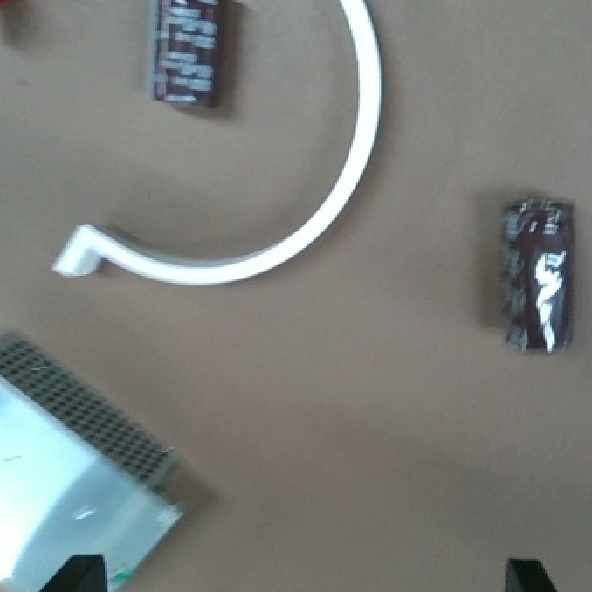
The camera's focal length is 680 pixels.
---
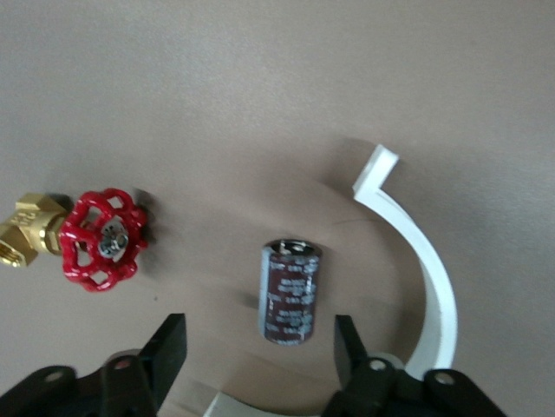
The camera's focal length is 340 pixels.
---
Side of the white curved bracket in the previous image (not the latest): left.
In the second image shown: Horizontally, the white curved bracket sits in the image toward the right.
